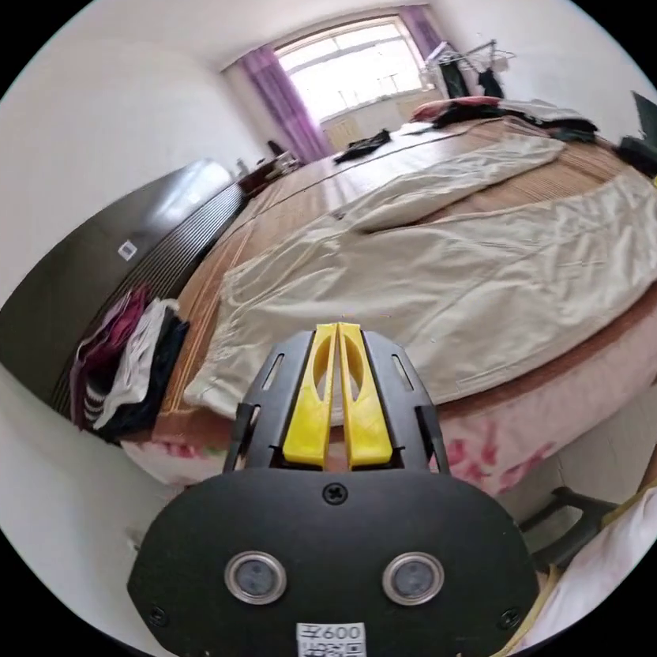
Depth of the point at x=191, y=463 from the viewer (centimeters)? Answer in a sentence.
Relative to the camera, the point at x=191, y=463 sits at a depth of 40.6cm.
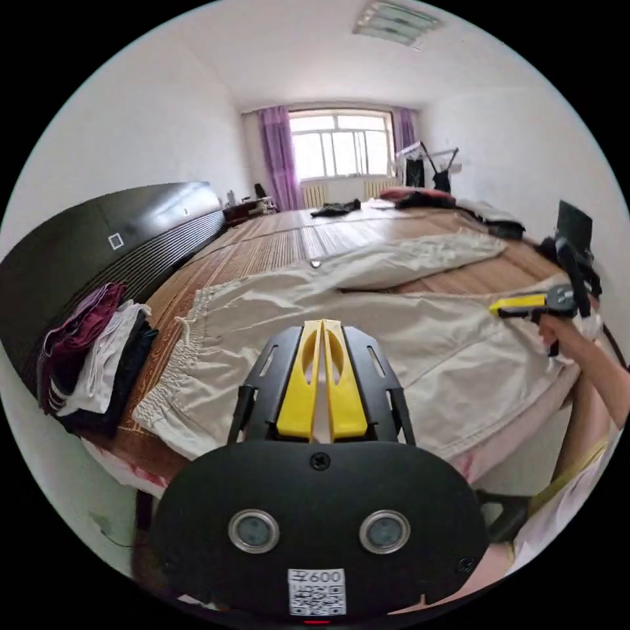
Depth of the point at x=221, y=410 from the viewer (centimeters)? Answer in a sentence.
Relative to the camera, the point at x=221, y=410 sits at a depth of 28.8cm.
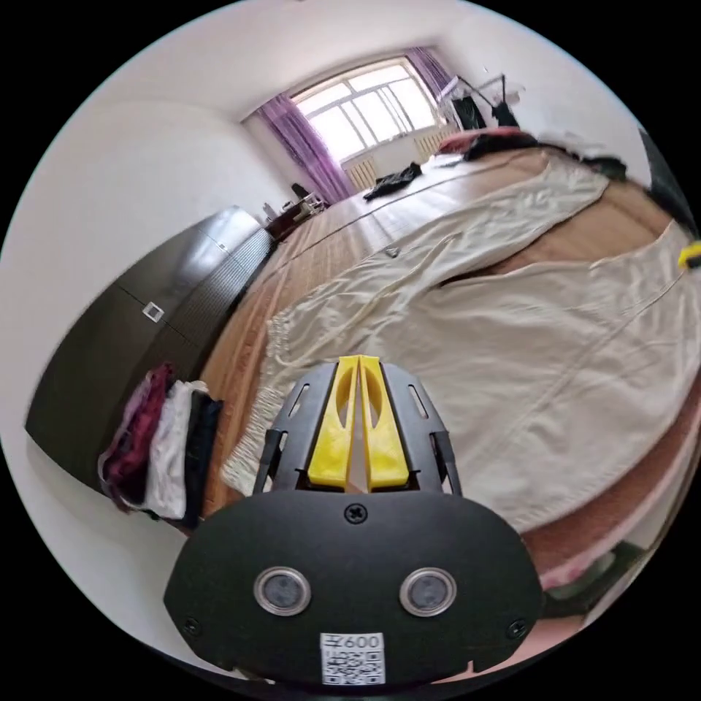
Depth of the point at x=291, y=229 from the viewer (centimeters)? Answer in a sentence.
Relative to the camera, the point at x=291, y=229 sits at a depth of 247.7cm.
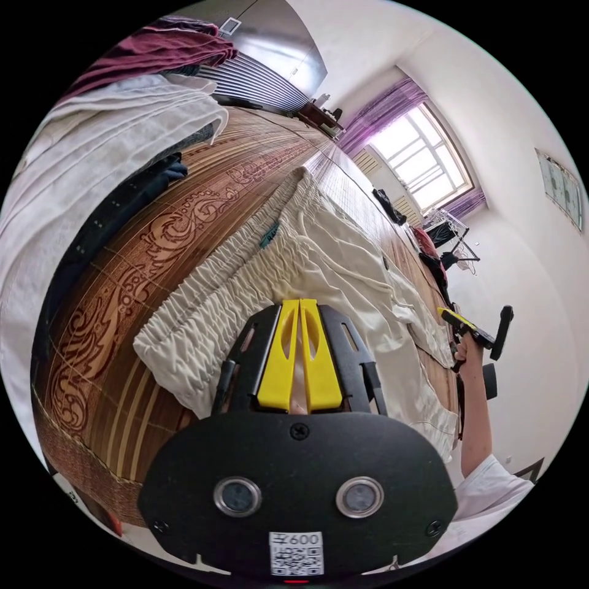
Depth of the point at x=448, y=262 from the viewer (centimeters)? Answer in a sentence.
Relative to the camera, the point at x=448, y=262 sits at a depth of 264.8cm.
